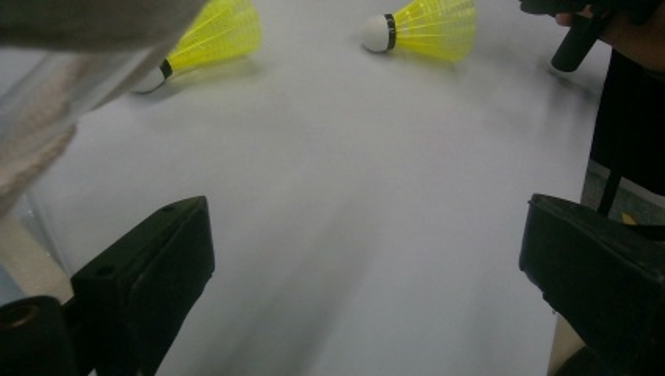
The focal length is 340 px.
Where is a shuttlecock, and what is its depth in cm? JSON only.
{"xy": [430, 28], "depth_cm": 25.9}
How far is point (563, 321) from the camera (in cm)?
16.6
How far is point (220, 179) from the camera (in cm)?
16.9
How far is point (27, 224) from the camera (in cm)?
13.6
